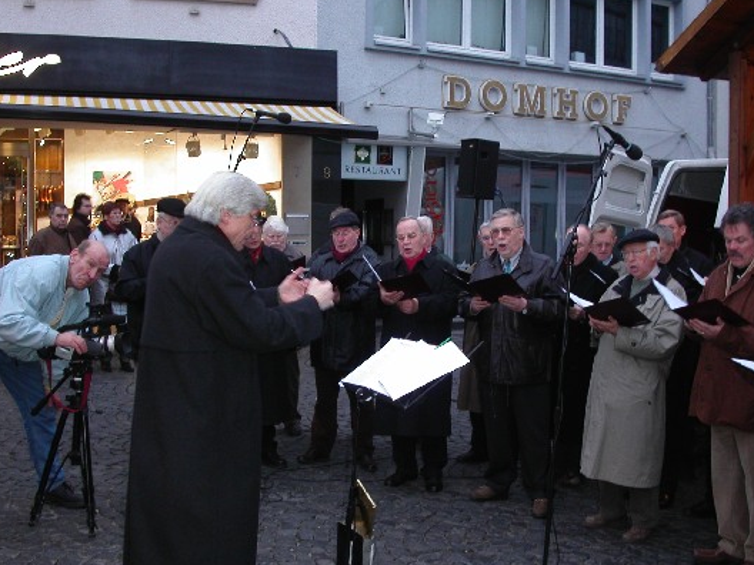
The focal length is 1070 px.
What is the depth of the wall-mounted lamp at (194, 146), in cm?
1618.8
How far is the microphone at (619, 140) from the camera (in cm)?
618.4
